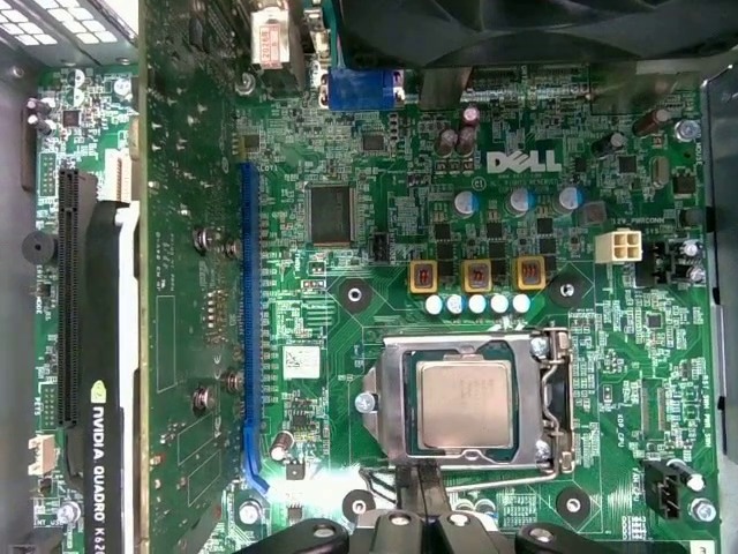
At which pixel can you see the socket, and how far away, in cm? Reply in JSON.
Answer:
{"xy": [467, 398], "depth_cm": 15.6}

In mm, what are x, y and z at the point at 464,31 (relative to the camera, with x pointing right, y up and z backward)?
(22, 59, -107)

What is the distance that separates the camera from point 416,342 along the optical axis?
0.525 feet

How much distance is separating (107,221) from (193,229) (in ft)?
0.069

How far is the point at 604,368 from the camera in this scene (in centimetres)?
16.0

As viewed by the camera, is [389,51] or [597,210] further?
[597,210]

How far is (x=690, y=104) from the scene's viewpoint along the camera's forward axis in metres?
0.162

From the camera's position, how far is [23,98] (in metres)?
0.169

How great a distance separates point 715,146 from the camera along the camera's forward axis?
0.546 ft

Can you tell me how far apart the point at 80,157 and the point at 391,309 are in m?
0.129

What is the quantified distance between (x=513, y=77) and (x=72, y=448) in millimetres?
200

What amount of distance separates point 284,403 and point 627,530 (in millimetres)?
129

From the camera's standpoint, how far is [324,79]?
0.165 m

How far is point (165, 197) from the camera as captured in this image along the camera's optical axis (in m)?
0.102

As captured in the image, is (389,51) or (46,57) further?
(46,57)

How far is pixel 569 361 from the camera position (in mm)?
157

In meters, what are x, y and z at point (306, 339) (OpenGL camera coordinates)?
(-0.023, -0.021, -0.164)
